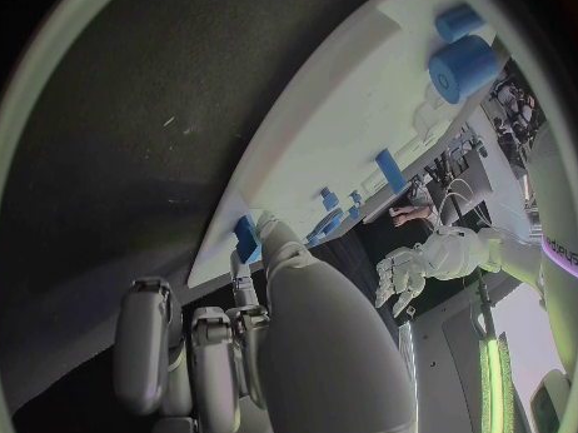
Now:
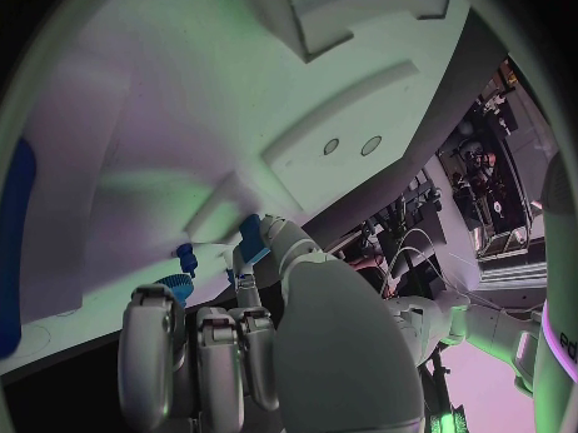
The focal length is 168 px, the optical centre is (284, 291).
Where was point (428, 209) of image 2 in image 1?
[473, 157]
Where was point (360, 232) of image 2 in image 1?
[410, 183]
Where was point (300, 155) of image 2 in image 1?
[399, 158]
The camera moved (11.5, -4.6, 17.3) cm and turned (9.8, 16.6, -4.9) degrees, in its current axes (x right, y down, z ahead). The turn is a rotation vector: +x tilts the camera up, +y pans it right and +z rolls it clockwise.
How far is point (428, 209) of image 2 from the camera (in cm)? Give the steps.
Match in image 1: (473, 157)
Lens distortion: too large to triangulate
Estimated depth ≈ 99.5 cm
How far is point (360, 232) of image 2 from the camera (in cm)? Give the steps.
Match in image 1: (410, 183)
Lens distortion: too large to triangulate
Estimated depth ≈ 136.8 cm
